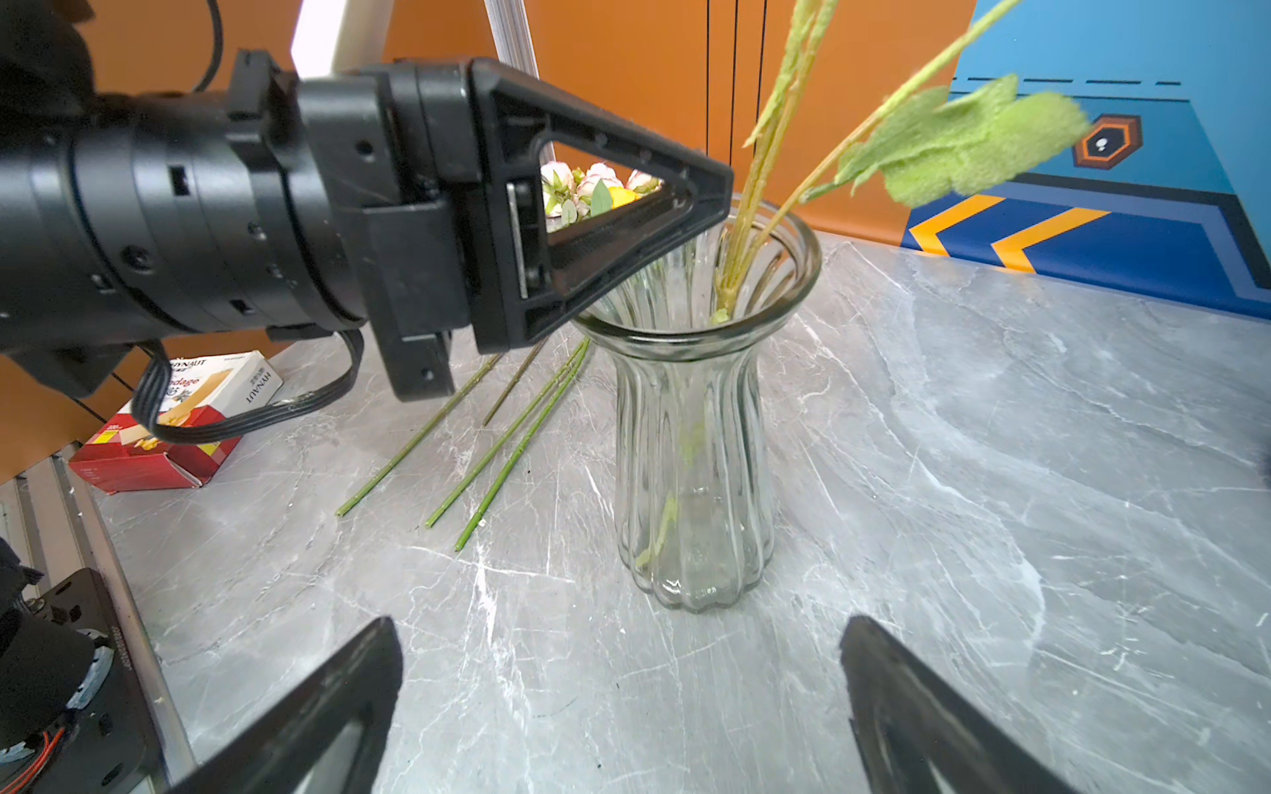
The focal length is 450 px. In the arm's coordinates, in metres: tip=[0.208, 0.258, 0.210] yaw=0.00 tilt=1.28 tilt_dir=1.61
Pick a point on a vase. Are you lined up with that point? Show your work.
Vase: pixel (695, 478)
Going straight down, the gripper lands at: (674, 783)
Offset right in the image ~ 0.026 m
Offset up in the image ~ 0.088 m
Image right, in the arm's axes = (cos(yaw), sin(yaw)) = (cos(0.00), sin(0.00)) = (1.000, 0.000)
Image up, in the arm's axes = (-sin(yaw), cos(yaw)) = (0.000, 1.000)
Move = offset right * image right + offset up * image up = 0.026 * (1.000, 0.000) + 0.088 * (0.000, 1.000) = (0.026, 0.088) m
New position = tip + move = (0.208, 0.258) + (0.026, 0.088) = (0.234, 0.346) m
Distance to move = sqrt(0.026**2 + 0.088**2) = 0.092 m
Lined up (within 0.02 m)? 0.092 >= 0.02, so no
